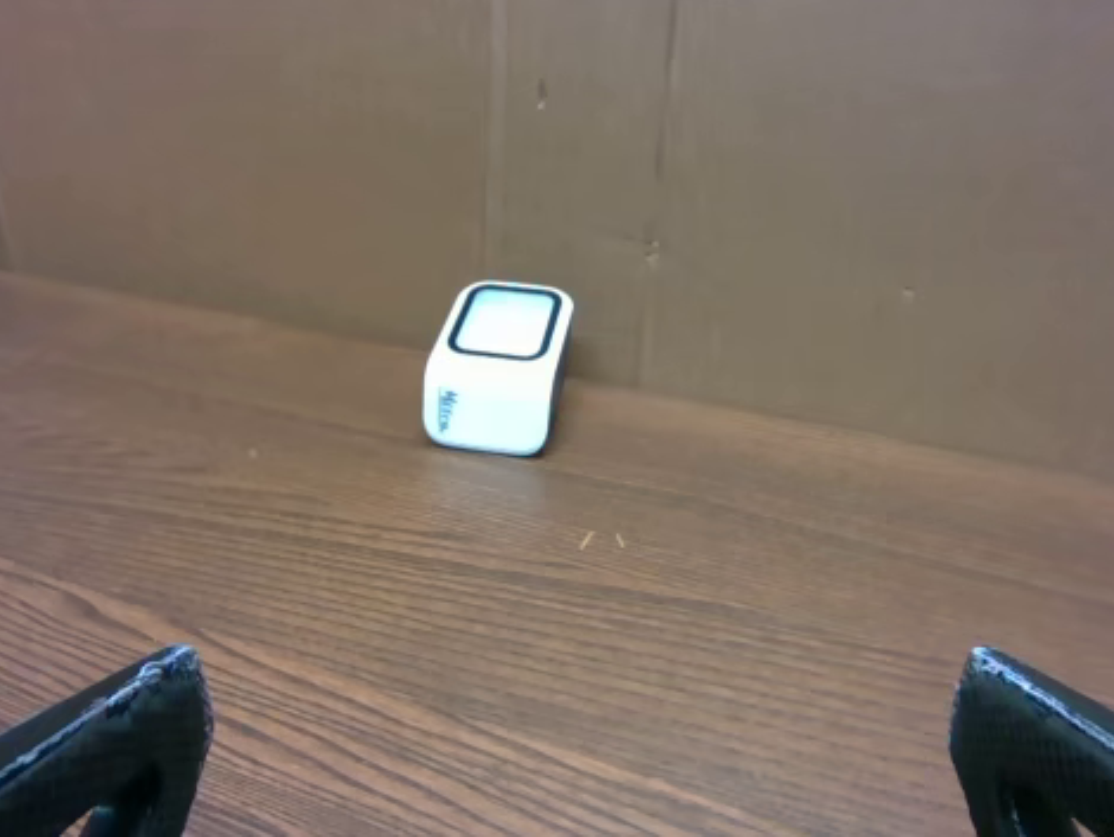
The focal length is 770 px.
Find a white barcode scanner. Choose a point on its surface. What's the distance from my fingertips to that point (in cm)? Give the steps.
Where the fingertips would meet: at (574, 688), depth ≈ 9.5 cm
White barcode scanner: at (501, 347), depth ≈ 54.3 cm
Forward = object depth − fingertip depth = 54.3 − 9.5 = 44.8 cm
Right of the fingertips ≈ -5.2 cm
Down from the fingertips ≈ -7.6 cm
Total distance = √(forward² + right² + down²) = √(44.8² + (-5.2)² + (-7.6)²) = 45.7 cm
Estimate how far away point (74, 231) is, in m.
0.846
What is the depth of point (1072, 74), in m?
0.482
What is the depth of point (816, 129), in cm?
54.4
